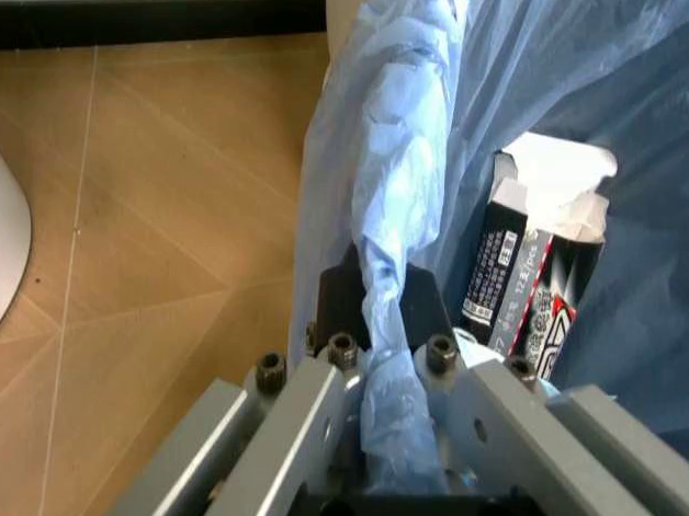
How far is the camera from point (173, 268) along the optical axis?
480mm

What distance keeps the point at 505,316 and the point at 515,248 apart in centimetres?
3.0

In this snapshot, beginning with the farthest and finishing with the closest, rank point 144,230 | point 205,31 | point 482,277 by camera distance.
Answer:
point 205,31
point 144,230
point 482,277

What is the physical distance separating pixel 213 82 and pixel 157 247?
0.917 ft

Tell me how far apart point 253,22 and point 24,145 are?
41.7 centimetres

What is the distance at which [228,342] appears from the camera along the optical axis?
0.45 meters

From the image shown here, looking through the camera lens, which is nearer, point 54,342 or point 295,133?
point 54,342

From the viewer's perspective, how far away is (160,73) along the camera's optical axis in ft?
2.09

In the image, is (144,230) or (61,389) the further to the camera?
(144,230)

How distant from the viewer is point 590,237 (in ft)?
0.70

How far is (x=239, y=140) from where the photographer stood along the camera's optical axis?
0.59m

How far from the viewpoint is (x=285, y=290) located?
19.29 inches

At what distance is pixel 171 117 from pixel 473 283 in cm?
57.0

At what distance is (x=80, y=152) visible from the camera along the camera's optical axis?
54.0cm

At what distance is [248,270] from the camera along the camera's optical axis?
49.6 centimetres

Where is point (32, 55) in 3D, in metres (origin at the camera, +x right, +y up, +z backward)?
(-0.551, 0.268, -0.611)

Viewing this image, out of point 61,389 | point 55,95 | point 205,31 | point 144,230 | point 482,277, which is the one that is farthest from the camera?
point 205,31

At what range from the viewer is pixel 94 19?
619mm

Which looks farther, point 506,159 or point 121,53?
point 121,53

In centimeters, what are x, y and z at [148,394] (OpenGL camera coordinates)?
(-23.0, -12.1, -40.9)

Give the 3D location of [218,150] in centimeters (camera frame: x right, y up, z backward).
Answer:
(-20.8, 13.3, -58.0)

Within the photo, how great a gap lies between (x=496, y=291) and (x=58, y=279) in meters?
0.52

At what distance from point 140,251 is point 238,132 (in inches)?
8.66
